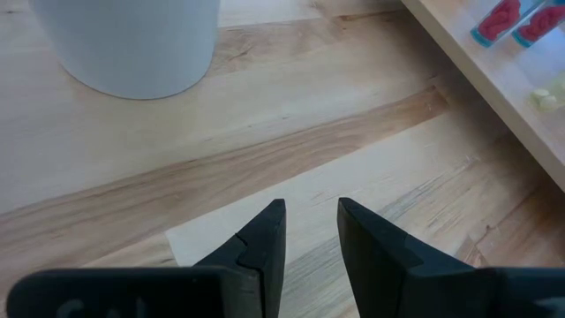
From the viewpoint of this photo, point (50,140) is 5.6 inches away.
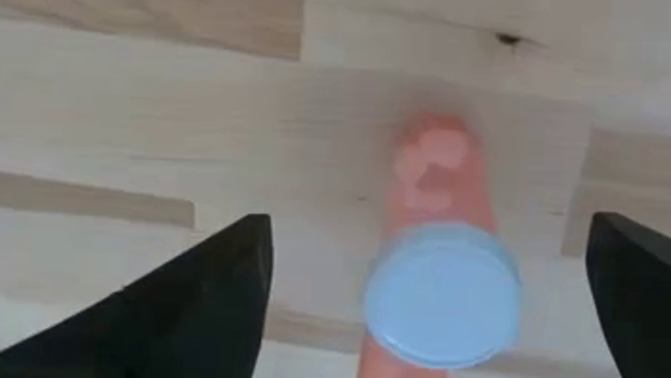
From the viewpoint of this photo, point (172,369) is 2.7 inches away.
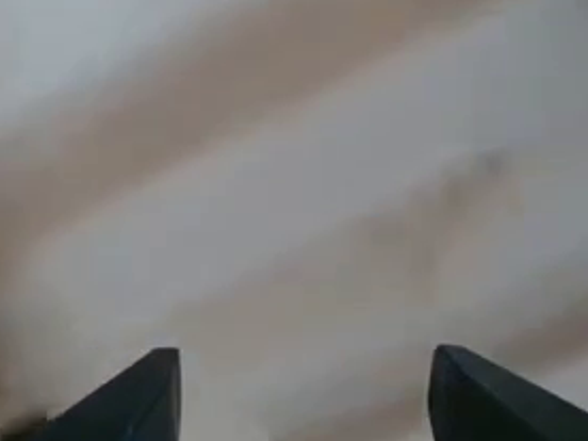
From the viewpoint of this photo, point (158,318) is 9.7 inches away.
